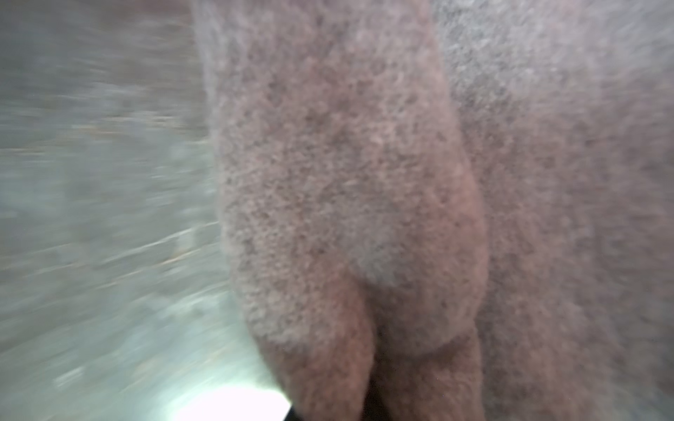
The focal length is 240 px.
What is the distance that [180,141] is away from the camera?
12.0cm

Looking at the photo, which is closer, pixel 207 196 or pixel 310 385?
pixel 310 385

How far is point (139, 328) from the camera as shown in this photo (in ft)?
0.366

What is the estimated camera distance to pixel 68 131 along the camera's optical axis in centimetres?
12.0

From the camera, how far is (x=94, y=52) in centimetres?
12.5

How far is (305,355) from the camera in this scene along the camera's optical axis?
7.4 cm

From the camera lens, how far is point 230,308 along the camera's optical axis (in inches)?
4.44

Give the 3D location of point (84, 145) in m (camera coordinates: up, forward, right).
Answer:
(0.029, 0.120, -0.126)

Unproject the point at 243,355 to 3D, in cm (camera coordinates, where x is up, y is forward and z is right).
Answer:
(-6.5, 11.1, -4.2)

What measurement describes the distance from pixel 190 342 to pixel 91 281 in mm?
56

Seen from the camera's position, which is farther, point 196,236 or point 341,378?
point 196,236

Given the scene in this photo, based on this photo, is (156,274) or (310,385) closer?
(310,385)

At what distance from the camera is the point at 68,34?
0.125m

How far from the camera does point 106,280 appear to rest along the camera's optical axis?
113 mm

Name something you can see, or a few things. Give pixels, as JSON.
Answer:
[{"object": "grey scarf", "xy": [347, 181]}]

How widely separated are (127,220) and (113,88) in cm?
6.6

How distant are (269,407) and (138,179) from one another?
12.1 cm

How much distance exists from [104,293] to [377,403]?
13.2 centimetres
